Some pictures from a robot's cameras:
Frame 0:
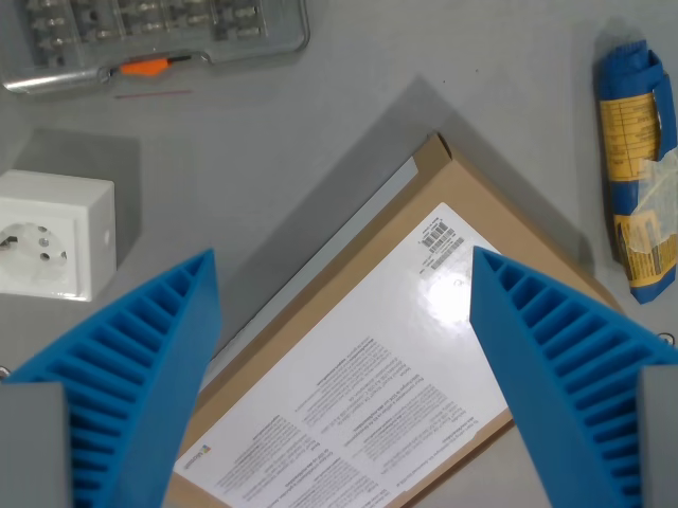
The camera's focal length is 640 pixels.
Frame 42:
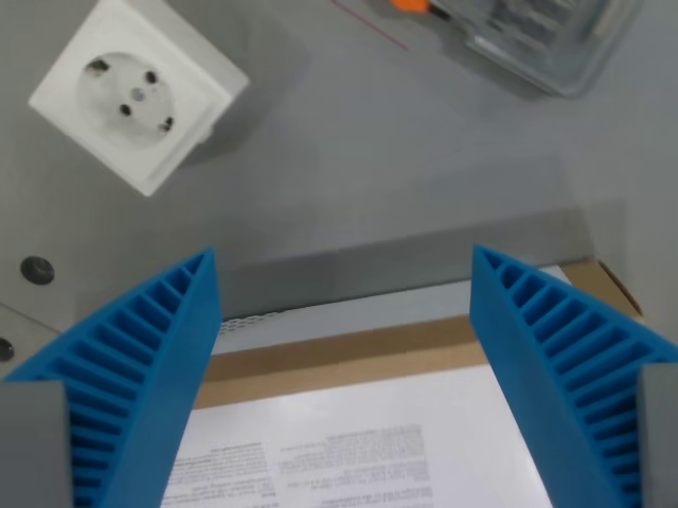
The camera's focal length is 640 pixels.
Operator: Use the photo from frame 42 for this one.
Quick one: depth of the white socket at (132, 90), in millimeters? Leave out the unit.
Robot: 276
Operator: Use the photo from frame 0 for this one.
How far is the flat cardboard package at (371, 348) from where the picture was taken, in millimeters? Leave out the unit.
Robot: 381
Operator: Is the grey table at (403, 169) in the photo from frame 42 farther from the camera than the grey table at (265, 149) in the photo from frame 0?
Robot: no
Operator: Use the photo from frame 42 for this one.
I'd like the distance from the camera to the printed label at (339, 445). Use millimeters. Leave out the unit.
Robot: 320
